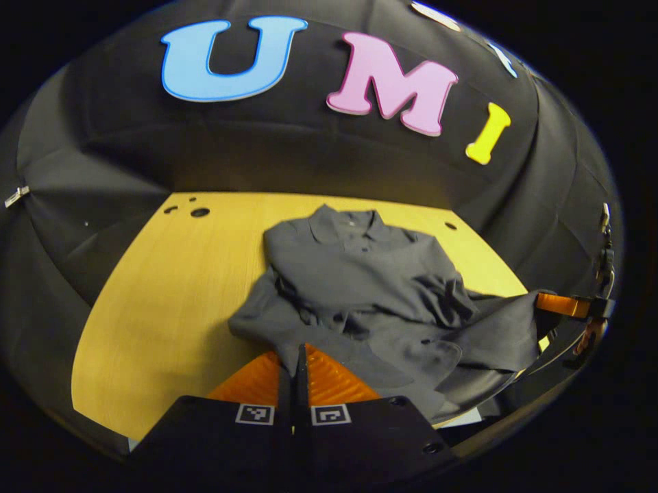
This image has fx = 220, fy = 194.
**Question:** Check: the surface at <362, 305> nearer than 0.17 m to camera? Reply YES or NO.
**Answer:** NO.

**Question:** How far is the surface at <454, 316> from where the picture was taken? No need to be exact. Tell me briefly.
**Answer:** Looks like 0.31 m.

**Question:** From the camera's point of view, is the surface at <371, 145> or the surface at <167, 335> farther away? Tell me briefly.
**Answer:** Probably the surface at <371, 145>.

**Question:** For the surface at <268, 198> and the surface at <342, 103>, whose distance to the camera is larger? Tell me briefly.
**Answer:** Farther: the surface at <268, 198>

**Question:** Estimate, in the real 3D scene, the distance from the surface at <167, 335> to the surface at <362, 305>. No need to be exact. Tell me briefly.
**Answer:** It's about 0.30 m.

**Question:** Range to the surface at <247, 182>? No need to be exact. Tell me briefly.
**Answer:** It's 0.58 m away.

